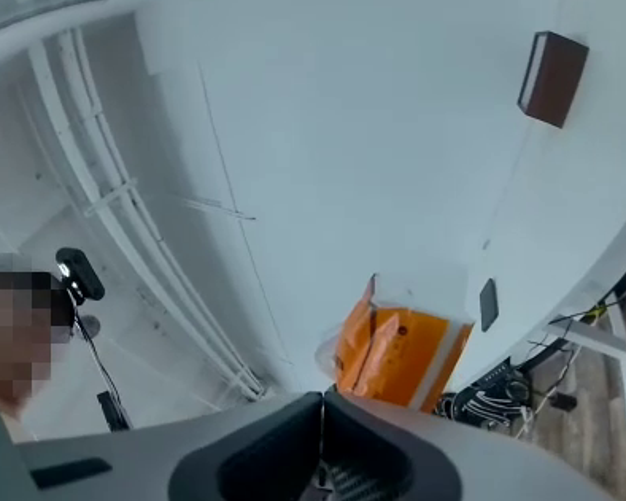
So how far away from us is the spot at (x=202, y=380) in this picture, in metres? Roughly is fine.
3.89 metres
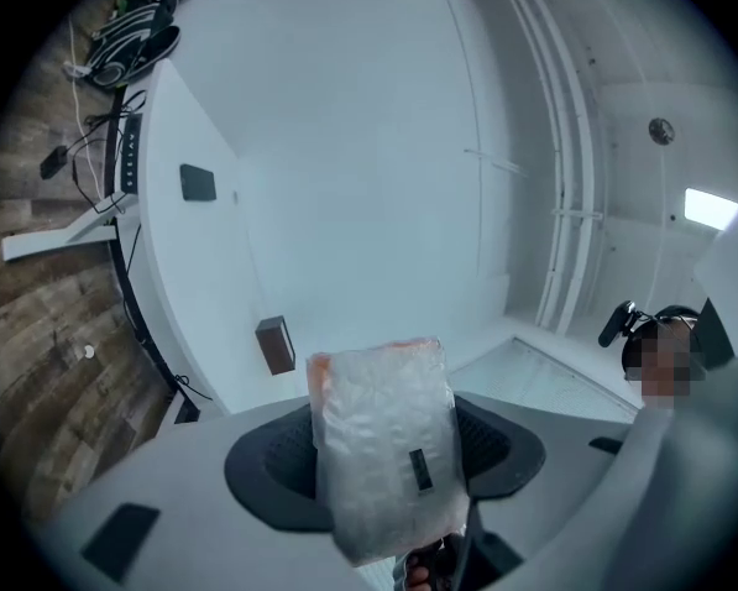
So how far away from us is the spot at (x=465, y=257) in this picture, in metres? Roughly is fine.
1.33 metres
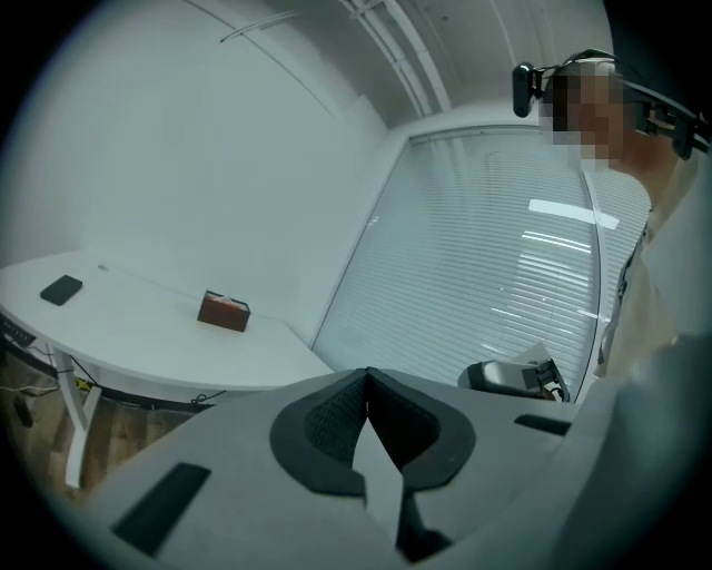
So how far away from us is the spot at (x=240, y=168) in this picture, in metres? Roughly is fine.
0.72 metres
